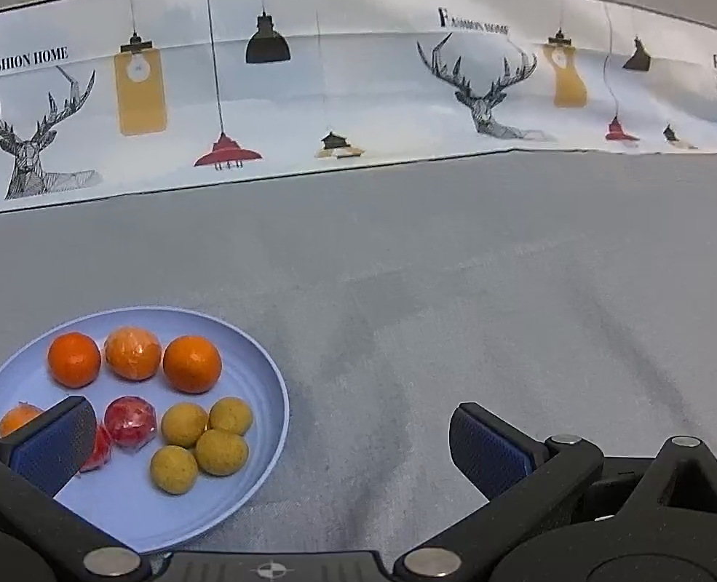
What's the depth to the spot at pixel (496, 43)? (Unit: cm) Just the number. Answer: 69.5
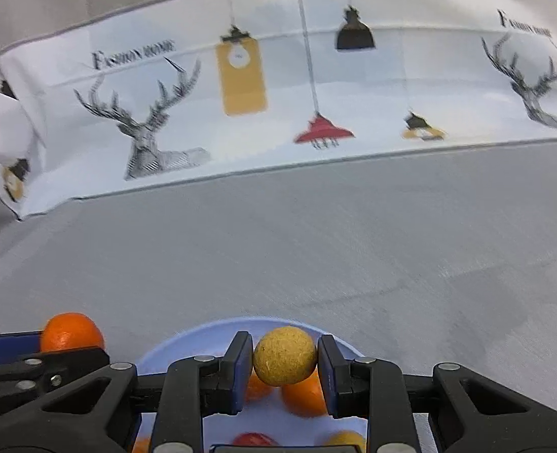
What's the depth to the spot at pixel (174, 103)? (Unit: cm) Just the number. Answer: 51.9
